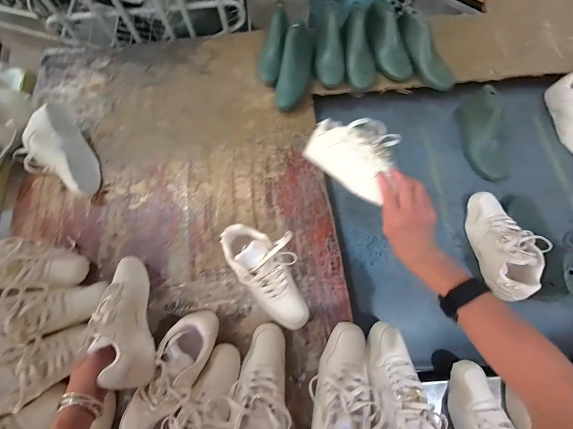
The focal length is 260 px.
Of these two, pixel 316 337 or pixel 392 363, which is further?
pixel 316 337

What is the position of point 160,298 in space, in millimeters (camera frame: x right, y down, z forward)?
(-289, 191, 599)

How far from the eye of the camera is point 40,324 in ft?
1.712

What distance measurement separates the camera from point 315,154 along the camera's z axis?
0.534 m

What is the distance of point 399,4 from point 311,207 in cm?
82.6

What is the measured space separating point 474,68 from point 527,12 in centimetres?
20.2

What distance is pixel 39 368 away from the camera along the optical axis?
49.0 cm

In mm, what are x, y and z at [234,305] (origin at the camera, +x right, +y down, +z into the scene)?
(-117, 204, 591)

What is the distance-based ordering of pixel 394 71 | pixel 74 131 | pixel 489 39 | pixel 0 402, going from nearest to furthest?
1. pixel 0 402
2. pixel 74 131
3. pixel 394 71
4. pixel 489 39

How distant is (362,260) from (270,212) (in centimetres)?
26.0

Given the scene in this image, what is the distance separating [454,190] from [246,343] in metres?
0.662

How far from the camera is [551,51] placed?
34.33 inches

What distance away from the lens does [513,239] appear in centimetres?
59.4

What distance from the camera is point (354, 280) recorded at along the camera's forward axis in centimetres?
65.4

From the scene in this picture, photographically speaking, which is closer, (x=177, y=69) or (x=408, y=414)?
(x=408, y=414)

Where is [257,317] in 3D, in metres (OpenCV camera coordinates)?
(-0.064, 0.228, 0.578)

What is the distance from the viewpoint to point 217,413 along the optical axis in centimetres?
47.1

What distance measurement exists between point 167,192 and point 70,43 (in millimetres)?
731

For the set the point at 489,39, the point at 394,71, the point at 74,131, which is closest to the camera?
the point at 74,131

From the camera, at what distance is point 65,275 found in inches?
23.16

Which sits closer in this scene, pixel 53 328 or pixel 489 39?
pixel 53 328

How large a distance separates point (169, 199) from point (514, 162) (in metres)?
1.019

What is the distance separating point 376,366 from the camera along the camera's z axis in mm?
522
